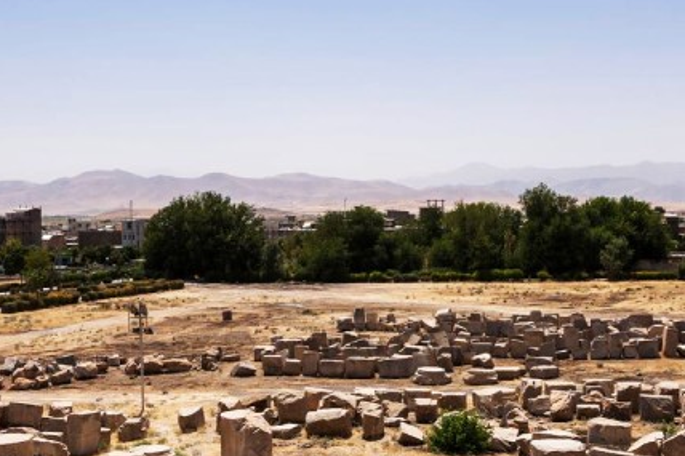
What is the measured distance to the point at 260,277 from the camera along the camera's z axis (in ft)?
230

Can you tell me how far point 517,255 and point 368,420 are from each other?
51457mm

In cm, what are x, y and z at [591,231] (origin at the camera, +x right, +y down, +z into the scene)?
(1799, 26, 6832)

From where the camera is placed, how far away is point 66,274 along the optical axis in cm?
7234

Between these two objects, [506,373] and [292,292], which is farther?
[292,292]

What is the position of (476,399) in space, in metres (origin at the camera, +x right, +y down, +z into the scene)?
(3.32, 4.27, 23.33)

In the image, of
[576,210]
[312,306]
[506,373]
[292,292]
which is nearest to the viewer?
[506,373]

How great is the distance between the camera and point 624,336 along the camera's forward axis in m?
33.6

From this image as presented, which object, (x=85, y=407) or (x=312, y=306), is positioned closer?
(x=85, y=407)

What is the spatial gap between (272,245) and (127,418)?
5088 centimetres

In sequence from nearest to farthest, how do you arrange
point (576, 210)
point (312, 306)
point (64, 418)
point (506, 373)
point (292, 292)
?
point (64, 418)
point (506, 373)
point (312, 306)
point (292, 292)
point (576, 210)

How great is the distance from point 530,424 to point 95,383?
14.5 m

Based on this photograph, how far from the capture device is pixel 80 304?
54.2 m

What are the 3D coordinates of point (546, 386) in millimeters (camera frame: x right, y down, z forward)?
(5489, 4279, 25307)

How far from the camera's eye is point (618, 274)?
6492 cm

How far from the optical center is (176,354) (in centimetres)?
3492

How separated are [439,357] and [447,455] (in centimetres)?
1108

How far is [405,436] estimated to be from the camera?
772 inches

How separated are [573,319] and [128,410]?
64.1ft

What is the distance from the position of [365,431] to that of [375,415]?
399 millimetres

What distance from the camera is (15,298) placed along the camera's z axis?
53.2 metres

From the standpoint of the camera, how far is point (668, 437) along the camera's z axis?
16.9 metres

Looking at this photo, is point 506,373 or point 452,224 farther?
point 452,224
